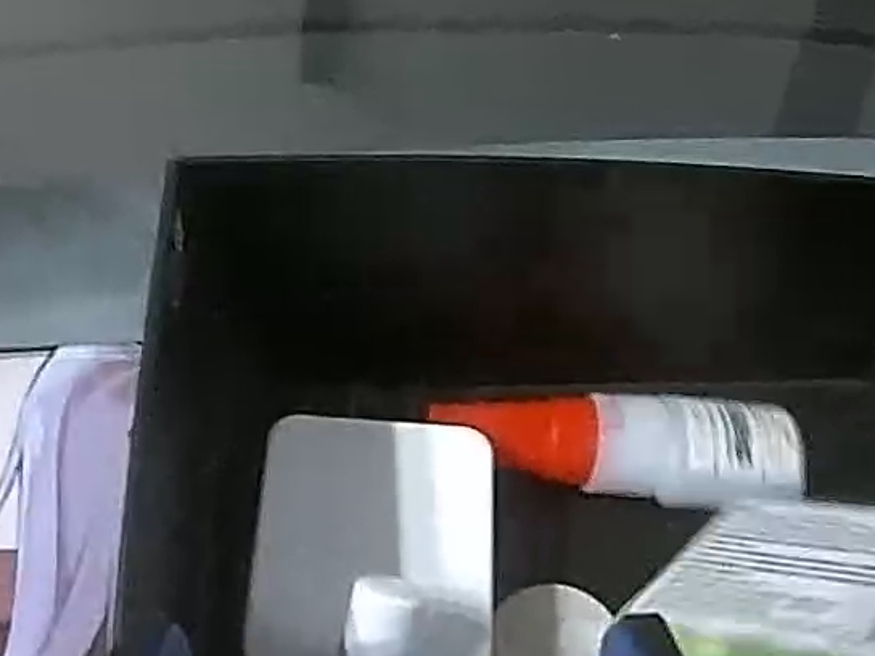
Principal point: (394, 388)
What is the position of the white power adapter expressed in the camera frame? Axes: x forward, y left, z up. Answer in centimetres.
(17.9, 0.4, -2.9)
